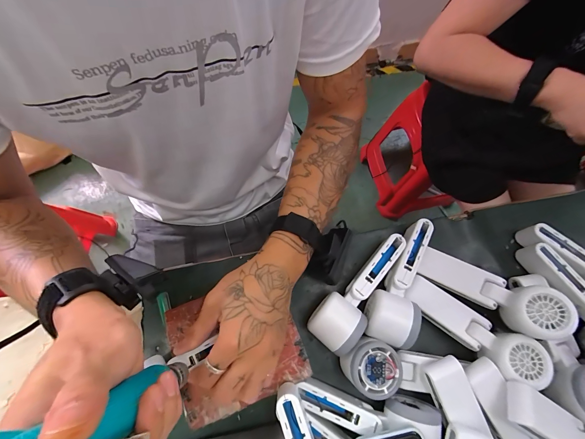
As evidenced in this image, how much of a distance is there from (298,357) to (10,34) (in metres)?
0.367

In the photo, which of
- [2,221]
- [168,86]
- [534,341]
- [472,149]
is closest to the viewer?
[168,86]

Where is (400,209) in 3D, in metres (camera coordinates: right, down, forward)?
(0.427, -0.040, 1.069)

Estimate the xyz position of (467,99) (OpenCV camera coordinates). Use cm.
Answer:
(34.8, -23.8, 53.6)

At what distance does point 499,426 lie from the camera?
29.1 cm

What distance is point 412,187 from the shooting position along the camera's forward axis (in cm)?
94.1

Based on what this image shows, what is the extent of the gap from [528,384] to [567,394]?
0.052m

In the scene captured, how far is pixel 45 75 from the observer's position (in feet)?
0.667

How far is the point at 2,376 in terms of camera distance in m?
0.338

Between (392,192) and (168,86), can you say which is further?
(392,192)

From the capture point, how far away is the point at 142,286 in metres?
0.257

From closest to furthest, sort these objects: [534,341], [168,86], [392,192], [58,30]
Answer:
[58,30] → [168,86] → [534,341] → [392,192]

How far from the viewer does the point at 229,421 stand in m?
0.326

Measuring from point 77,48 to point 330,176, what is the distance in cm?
25.7

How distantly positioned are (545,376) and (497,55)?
421mm

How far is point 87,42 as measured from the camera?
7.62 inches

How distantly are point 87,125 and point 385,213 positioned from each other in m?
1.050

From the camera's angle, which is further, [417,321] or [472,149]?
[472,149]

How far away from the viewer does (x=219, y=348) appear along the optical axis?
243 millimetres

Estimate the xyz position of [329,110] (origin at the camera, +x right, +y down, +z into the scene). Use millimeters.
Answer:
(48, -140, 348)

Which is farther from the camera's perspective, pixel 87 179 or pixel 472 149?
pixel 87 179

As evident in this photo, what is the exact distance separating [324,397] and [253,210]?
1.135 ft

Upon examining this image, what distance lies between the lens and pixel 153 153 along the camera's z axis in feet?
1.032
